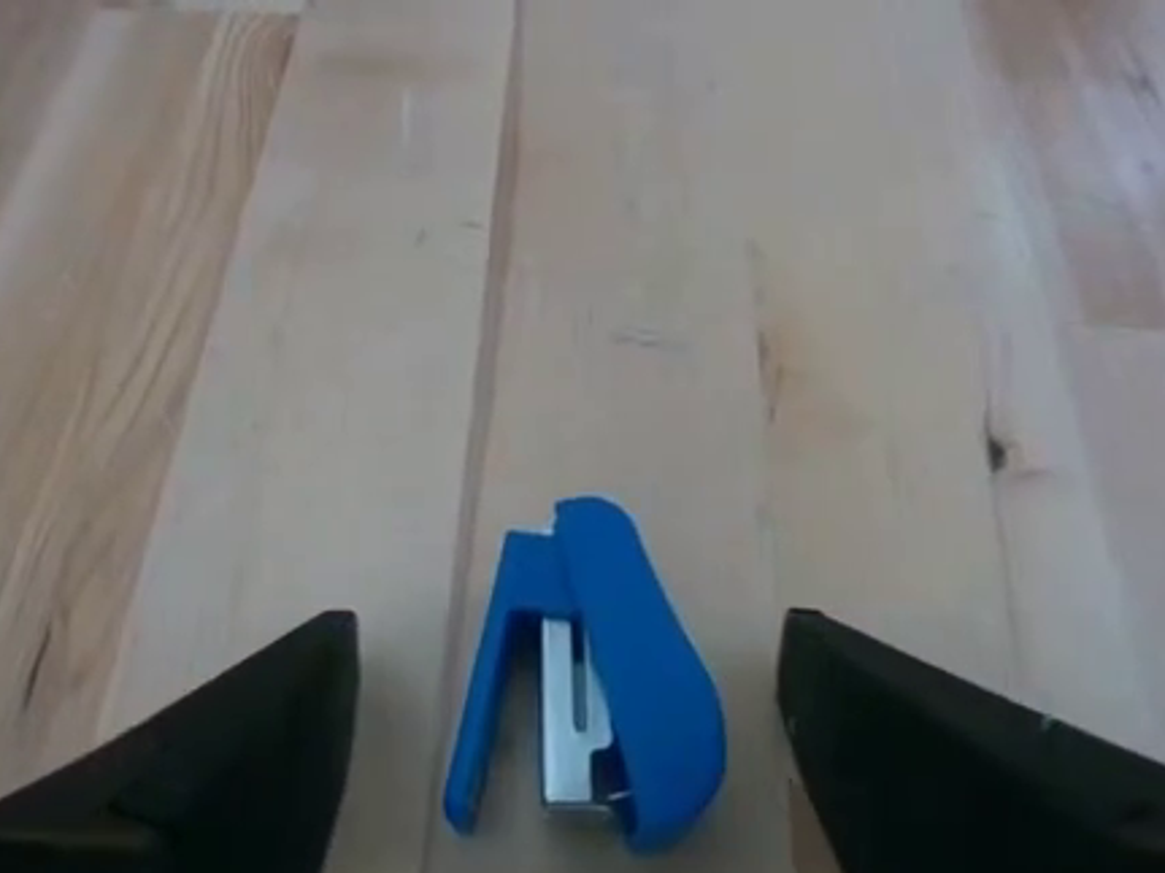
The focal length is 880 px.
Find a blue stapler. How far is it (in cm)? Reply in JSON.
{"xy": [582, 609], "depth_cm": 9.9}
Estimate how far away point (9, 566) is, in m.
0.121
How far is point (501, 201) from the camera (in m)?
0.152
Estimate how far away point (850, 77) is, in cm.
16.6
